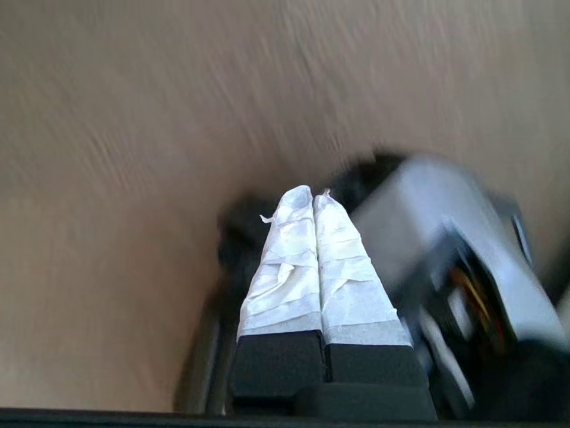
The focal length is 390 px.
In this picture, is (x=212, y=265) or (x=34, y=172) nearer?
(x=34, y=172)

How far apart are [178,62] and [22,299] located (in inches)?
13.42

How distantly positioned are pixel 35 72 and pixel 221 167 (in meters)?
0.241

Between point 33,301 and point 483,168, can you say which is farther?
point 483,168

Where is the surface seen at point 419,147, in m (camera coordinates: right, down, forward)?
(0.265, -0.130, 0.774)

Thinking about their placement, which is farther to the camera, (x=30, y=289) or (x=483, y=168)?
(x=483, y=168)

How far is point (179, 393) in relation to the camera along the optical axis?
53.7 cm

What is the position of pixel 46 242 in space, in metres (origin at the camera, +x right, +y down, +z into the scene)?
(-0.274, 0.033, 0.430)

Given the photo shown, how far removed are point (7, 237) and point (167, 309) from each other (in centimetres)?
20.8

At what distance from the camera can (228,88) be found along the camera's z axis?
1.759ft

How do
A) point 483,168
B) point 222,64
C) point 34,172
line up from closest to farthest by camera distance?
point 34,172
point 222,64
point 483,168

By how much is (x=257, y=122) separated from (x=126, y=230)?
240 mm

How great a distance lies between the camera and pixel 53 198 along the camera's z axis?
430 millimetres

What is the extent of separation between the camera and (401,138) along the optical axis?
2.432 ft

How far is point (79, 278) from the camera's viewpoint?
0.453m

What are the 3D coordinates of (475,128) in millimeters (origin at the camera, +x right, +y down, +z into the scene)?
(422, -188, 869)

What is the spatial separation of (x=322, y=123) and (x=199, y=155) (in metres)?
0.219

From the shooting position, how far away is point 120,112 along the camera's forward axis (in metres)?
0.462

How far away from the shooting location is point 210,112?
52.5 cm

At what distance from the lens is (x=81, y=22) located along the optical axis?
0.430 m

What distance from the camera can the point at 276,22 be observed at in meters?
0.567

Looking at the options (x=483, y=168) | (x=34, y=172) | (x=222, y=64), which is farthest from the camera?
(x=483, y=168)

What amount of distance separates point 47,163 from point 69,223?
0.234ft
